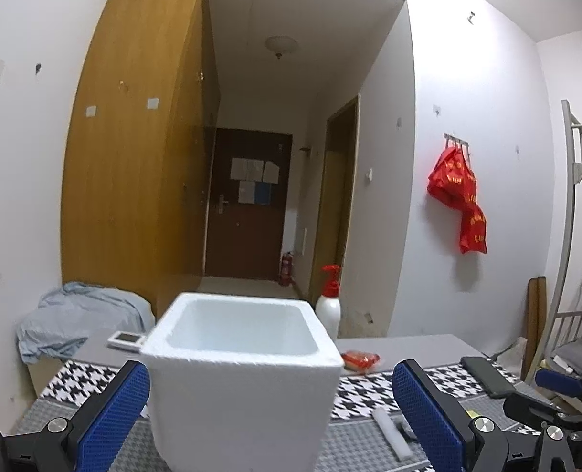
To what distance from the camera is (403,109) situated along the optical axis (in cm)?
155.8

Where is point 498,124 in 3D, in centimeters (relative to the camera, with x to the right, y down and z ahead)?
(142.6, -82.4, 155.4)

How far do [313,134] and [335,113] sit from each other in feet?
2.77

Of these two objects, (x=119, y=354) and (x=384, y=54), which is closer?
(x=119, y=354)

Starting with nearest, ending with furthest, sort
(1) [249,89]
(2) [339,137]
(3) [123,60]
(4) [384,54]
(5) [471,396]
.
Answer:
(5) [471,396], (3) [123,60], (4) [384,54], (2) [339,137], (1) [249,89]

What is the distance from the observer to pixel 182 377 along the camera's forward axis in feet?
0.68

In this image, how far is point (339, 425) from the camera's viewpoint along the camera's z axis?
1.146 feet

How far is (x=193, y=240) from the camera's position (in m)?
2.69

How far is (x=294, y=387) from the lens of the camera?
222mm

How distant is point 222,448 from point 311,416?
0.09 m

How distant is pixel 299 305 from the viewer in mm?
380

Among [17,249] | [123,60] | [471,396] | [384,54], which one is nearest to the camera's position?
[471,396]

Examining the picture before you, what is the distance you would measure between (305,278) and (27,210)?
281.6 cm

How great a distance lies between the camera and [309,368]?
0.729 feet

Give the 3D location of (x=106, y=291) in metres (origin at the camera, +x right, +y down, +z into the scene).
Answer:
(-0.933, 0.257, 1.262)

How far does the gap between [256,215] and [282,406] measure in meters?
3.81

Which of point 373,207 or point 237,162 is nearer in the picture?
point 373,207

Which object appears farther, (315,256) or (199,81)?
(315,256)

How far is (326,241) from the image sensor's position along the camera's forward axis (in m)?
3.04

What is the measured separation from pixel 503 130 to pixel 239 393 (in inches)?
88.24

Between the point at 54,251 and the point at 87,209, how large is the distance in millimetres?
293

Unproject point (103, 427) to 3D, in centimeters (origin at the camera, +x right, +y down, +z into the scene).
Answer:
(-5.6, 5.5, 6.0)

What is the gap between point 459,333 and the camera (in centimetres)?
163.8
